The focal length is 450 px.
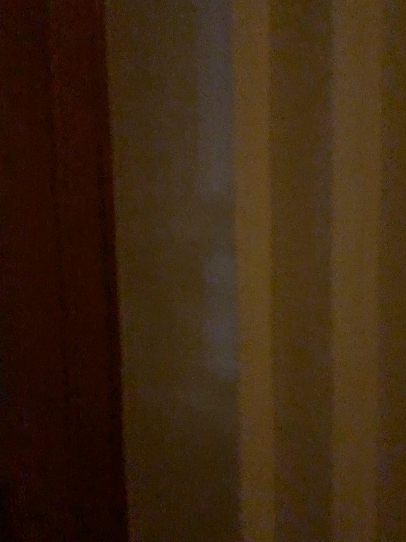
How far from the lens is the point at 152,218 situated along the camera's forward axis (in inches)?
40.6

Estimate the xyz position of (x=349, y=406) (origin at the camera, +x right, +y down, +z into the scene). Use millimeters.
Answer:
(378, 364, 1158)

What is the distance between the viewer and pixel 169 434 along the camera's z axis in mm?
1052

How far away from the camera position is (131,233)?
105cm

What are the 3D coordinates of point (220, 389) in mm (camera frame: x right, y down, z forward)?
(38, 268, 969)

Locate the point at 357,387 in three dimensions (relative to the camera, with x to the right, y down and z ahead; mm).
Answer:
(425, 335, 1231)

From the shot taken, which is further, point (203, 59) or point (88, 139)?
point (88, 139)

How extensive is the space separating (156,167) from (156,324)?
1.19 feet

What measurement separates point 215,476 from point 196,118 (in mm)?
771

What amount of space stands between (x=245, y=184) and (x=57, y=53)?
501mm

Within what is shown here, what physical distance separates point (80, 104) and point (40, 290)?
1.42 ft

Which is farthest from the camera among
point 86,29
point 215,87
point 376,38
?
point 376,38

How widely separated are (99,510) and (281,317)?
667 mm

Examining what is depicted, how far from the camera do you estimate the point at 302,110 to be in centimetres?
96

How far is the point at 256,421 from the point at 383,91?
89 centimetres

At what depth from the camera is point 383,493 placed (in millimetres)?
1307

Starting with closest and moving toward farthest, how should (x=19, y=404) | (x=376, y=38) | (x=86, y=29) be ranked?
(x=19, y=404) < (x=86, y=29) < (x=376, y=38)

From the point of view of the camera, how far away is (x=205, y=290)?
0.95 m

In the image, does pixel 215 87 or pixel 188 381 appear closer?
pixel 215 87

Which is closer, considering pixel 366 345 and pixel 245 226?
pixel 245 226

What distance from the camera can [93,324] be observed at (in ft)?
3.58

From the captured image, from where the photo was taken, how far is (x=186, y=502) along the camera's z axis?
3.42 feet

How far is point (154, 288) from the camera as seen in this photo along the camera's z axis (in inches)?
41.3
